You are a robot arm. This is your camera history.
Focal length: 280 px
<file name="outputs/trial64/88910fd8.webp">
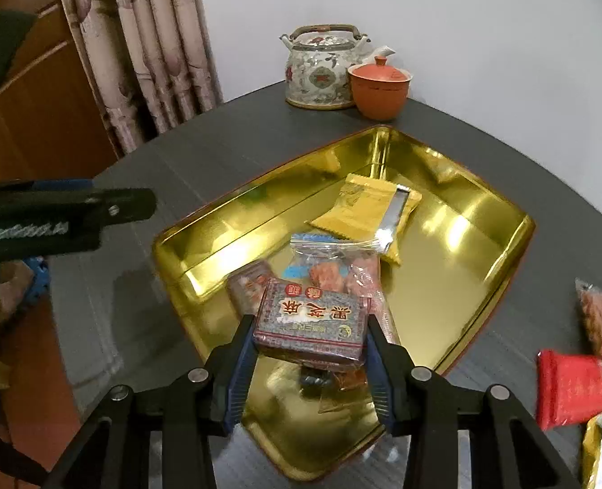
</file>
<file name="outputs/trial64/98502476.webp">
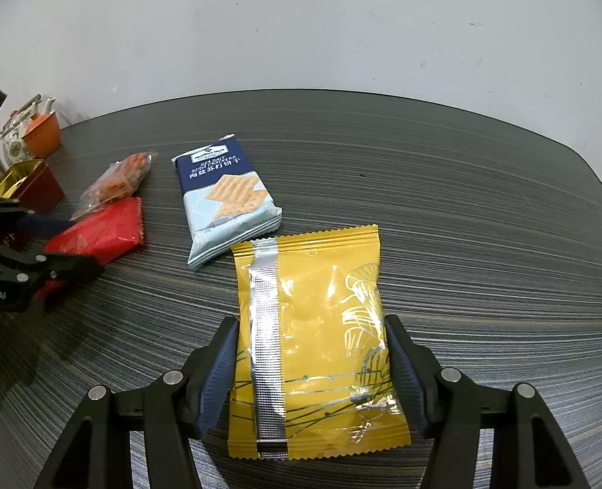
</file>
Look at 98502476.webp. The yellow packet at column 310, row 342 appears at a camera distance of 0.103 meters.
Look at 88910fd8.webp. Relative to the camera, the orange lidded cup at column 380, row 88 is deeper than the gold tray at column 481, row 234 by 0.088 meters.
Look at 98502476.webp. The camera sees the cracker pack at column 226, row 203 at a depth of 0.162 meters.
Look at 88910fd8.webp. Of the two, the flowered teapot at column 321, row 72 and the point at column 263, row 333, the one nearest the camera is the point at column 263, row 333.
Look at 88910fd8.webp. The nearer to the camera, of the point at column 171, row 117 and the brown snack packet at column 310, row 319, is the brown snack packet at column 310, row 319.
